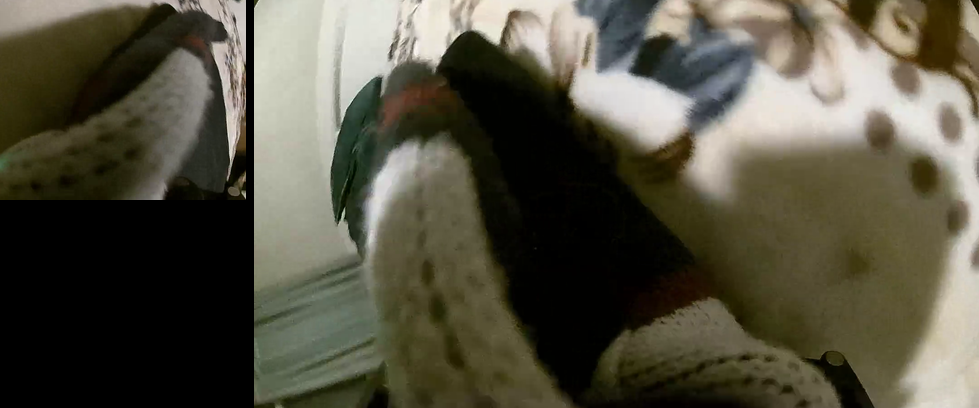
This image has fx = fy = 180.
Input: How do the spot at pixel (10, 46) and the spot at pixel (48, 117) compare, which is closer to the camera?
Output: The spot at pixel (10, 46), by the look of it.
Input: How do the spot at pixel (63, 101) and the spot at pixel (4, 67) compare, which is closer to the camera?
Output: The spot at pixel (4, 67), by the look of it.
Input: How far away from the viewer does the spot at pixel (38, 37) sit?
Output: 9.9 centimetres from the camera.
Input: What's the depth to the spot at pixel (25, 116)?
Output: Approximately 9.6 centimetres.
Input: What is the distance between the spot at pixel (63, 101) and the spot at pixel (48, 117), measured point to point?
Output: Roughly 1.5 centimetres.
